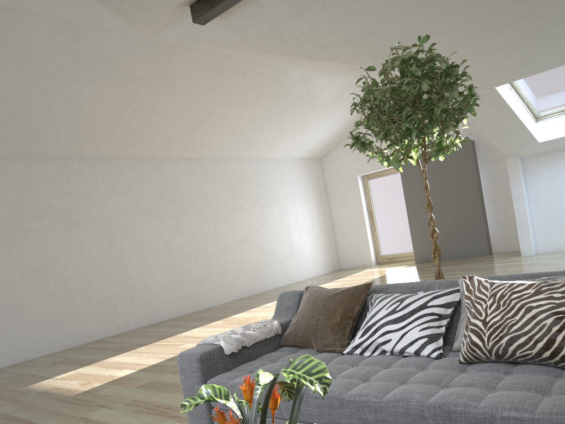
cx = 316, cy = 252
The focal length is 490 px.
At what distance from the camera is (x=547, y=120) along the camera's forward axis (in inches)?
301

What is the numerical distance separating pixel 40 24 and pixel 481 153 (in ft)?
25.0

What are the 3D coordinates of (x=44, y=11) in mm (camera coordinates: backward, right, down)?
(-4725, -2625, -2322)

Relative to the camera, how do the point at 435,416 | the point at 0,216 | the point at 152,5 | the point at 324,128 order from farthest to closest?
the point at 324,128 > the point at 0,216 > the point at 152,5 > the point at 435,416

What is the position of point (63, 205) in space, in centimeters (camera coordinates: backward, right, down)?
(-722, -373, -69)

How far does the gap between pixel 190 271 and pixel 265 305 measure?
1.72 meters

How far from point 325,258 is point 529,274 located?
960 cm

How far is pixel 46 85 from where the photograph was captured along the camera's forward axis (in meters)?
5.86

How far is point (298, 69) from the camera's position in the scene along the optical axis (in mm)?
7803

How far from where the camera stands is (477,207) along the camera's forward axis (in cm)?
948

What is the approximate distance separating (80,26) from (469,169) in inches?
274

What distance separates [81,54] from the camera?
568 centimetres

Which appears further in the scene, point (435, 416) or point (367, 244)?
point (367, 244)

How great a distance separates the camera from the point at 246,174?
10.1 m

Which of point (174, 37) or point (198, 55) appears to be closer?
point (174, 37)

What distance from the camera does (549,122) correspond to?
25.0 ft

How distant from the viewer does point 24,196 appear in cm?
683

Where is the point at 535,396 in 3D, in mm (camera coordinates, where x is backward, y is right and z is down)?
(-1547, 692, 455)

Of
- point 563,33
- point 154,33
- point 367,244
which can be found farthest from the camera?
point 367,244

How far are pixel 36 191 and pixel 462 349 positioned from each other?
22.5 ft

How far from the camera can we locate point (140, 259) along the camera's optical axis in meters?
8.08

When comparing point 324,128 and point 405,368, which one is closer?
point 405,368

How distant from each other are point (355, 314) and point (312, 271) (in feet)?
28.8
